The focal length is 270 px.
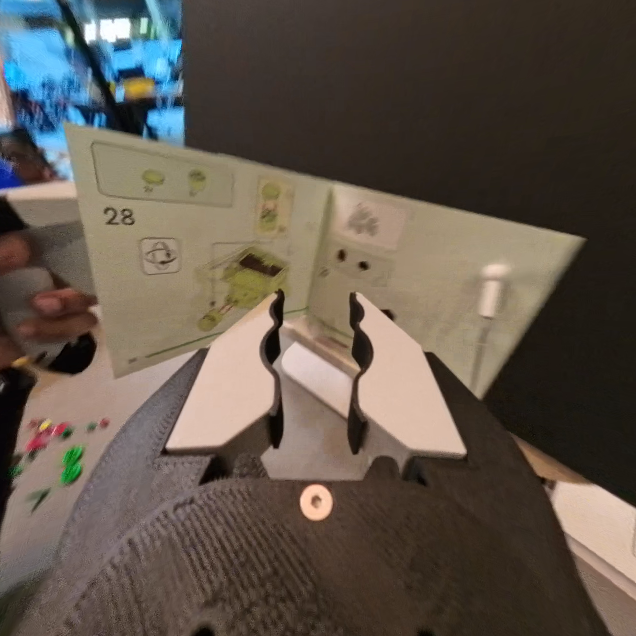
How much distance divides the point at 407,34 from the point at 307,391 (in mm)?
313

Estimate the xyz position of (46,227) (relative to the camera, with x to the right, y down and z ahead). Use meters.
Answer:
(-0.133, -0.044, 0.131)

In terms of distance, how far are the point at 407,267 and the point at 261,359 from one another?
111mm

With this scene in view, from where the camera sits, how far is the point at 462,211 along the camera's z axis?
0.449 feet

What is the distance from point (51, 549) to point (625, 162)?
47.6 cm

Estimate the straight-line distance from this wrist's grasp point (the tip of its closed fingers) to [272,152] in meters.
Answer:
0.116

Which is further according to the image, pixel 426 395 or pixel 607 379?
pixel 607 379

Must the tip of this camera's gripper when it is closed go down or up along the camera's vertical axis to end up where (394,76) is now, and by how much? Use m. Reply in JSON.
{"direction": "up", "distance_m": 0.109}

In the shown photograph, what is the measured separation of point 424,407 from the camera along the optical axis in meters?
0.073

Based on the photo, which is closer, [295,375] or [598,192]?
[598,192]

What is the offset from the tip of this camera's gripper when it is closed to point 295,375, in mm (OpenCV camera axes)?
(-29, 89, 194)

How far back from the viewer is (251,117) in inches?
7.65

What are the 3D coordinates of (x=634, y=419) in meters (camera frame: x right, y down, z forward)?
(0.143, 0.046, 0.121)

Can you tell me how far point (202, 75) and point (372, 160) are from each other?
6.55 inches

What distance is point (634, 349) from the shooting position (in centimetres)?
11.4

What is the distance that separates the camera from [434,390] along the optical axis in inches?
3.05

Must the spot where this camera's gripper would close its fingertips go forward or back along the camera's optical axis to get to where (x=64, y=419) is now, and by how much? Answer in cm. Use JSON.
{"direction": "forward", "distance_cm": 18.2}

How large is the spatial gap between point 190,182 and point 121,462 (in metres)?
0.101

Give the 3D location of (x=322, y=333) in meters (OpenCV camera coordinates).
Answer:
(0.003, 0.012, 0.209)

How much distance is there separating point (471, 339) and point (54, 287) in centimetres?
25.4

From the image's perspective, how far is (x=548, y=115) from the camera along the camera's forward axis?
11.0cm

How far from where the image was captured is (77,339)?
0.617 feet

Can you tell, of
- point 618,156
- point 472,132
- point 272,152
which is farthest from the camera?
point 272,152

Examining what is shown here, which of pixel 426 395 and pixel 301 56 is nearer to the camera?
pixel 426 395

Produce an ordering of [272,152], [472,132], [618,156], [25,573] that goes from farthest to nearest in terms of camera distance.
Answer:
[25,573] > [272,152] > [472,132] > [618,156]

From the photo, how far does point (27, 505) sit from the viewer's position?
0.893 ft

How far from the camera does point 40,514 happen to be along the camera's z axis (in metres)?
0.266
